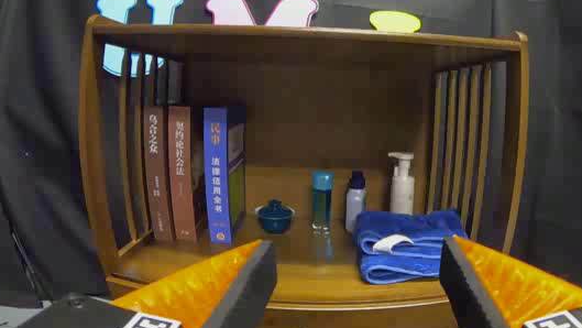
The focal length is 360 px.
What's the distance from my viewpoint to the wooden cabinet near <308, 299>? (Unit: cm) About 45.0 centimeters from the camera.
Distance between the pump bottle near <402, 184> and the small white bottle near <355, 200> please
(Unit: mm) ~92 millimeters
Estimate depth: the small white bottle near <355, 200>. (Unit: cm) About 66.1 centimeters from the camera.
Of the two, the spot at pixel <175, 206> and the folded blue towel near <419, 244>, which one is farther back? The spot at pixel <175, 206>.
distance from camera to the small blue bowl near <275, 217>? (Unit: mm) 647 millimeters from the camera.
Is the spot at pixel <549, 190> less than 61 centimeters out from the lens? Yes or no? no
